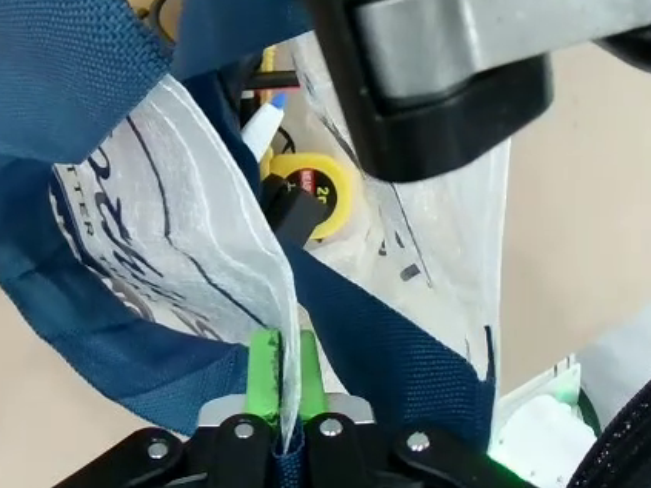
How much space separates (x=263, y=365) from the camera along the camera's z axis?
5.23 inches

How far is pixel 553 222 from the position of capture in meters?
0.518

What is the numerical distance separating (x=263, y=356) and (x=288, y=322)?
13mm

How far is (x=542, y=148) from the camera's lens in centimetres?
48.7

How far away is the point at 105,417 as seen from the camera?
1.238 ft

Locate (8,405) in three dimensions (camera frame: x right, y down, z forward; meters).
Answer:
(-0.224, 0.116, 0.341)

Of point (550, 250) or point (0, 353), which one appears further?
point (550, 250)

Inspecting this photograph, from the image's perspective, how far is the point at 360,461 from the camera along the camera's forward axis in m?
0.100

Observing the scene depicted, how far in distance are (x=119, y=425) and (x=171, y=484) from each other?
325 mm

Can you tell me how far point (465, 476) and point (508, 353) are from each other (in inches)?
18.82

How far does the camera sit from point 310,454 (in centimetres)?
10.4

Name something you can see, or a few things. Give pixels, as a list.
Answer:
- woven navy handle [36,59]

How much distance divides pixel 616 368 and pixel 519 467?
0.252 meters

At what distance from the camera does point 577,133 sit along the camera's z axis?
50.4 centimetres

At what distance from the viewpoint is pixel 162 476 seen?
0.096 meters

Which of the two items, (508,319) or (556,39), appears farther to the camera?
(508,319)

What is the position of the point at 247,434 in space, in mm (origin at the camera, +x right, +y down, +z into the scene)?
(-15, 38, 105)

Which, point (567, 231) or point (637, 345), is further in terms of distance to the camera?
point (637, 345)
